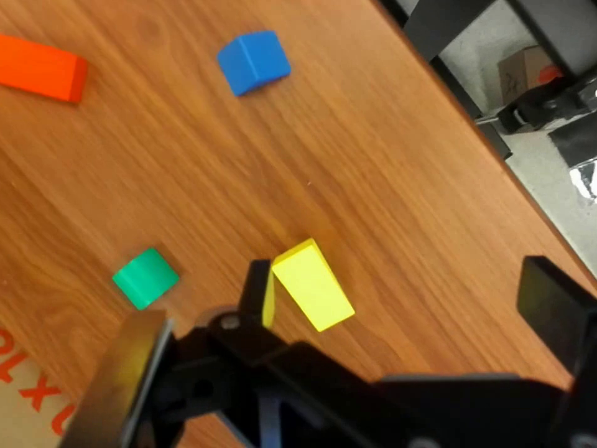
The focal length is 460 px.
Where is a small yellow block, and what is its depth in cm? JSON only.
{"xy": [313, 284], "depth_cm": 29.9}
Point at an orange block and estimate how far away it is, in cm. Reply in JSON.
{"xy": [30, 67], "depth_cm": 28.1}
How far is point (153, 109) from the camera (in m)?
0.299
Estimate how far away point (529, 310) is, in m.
0.149
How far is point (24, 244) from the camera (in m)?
0.319
